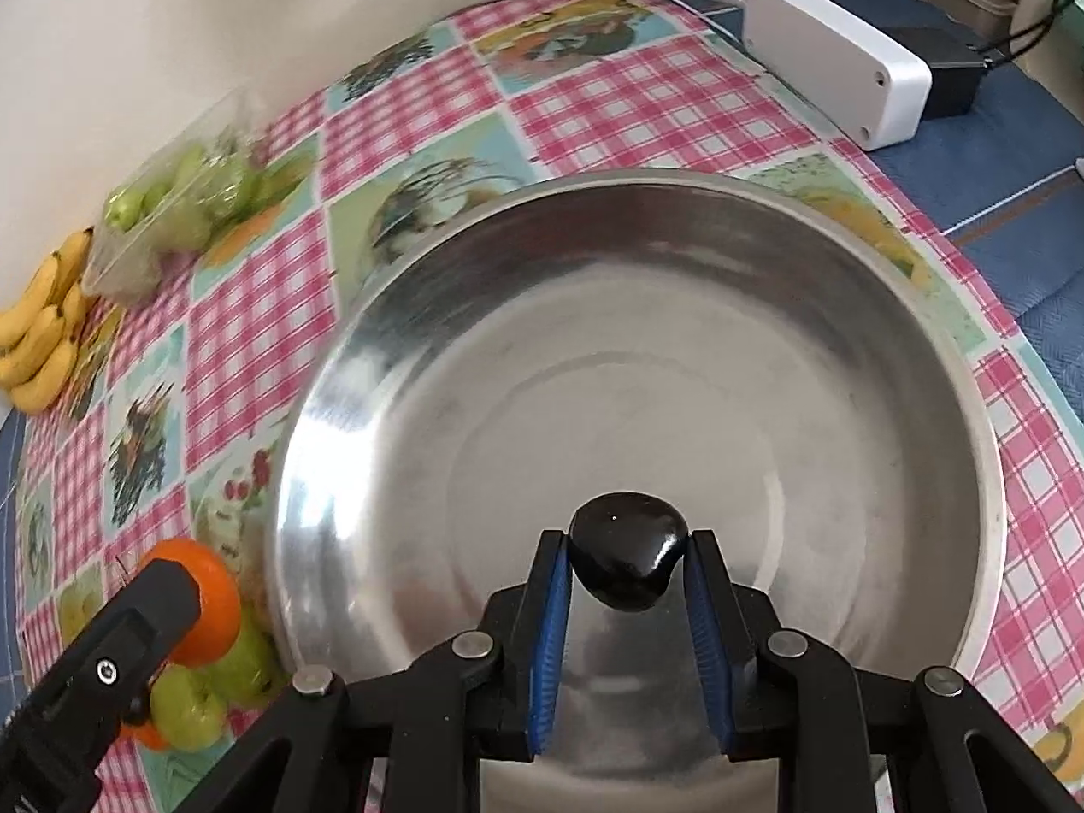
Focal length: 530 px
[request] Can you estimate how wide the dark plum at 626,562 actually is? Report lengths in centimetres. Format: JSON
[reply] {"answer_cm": 2.6}
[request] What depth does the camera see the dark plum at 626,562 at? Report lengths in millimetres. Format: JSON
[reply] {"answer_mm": 111}
